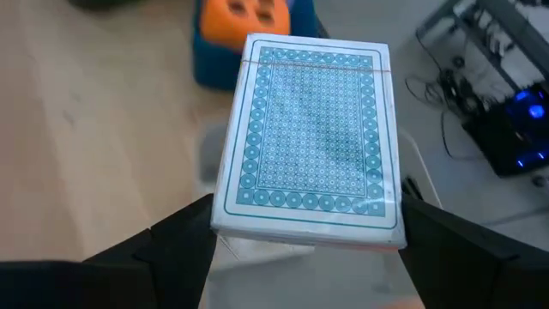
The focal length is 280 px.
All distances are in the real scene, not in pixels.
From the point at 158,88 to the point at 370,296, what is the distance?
0.926 ft

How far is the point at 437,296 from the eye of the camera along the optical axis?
0.078m

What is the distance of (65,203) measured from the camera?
0.204m

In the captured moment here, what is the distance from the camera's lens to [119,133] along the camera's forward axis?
24.1 centimetres

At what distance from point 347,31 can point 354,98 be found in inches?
84.11

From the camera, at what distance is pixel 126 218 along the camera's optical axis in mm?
214

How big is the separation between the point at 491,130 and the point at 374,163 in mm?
2336

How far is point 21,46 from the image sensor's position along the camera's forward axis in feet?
0.794

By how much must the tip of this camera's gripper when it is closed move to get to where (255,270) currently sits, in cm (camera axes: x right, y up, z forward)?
(-2.8, -7.7, 12.3)

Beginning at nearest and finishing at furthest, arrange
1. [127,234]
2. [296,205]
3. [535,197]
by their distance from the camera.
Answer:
[296,205], [127,234], [535,197]

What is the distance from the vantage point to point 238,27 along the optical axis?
237 millimetres

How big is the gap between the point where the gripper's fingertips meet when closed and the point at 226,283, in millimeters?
147

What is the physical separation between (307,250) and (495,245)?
0.204m

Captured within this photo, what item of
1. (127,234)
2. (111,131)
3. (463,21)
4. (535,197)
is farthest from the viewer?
(463,21)

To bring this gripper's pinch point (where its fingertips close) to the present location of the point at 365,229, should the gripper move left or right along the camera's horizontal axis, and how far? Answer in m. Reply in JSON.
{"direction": "right", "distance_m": 0.019}

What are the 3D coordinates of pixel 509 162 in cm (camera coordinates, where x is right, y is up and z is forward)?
(156.2, -3.9, 184.4)

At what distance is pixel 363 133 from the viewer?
0.106m

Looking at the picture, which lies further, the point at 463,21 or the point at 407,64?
the point at 463,21

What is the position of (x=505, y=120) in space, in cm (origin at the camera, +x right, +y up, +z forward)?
(155.6, 24.5, 187.1)

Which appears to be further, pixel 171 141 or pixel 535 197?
pixel 535 197

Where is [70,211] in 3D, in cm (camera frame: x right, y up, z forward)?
(-15.1, -4.0, 20.3)

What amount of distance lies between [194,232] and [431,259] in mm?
68

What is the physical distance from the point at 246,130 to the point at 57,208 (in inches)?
7.13

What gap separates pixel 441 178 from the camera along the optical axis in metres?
1.643

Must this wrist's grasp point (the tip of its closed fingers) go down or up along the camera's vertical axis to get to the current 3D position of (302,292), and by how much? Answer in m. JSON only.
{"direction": "down", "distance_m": 0.098}

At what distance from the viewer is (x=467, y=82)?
7.455 feet

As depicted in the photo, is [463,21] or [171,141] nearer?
[171,141]
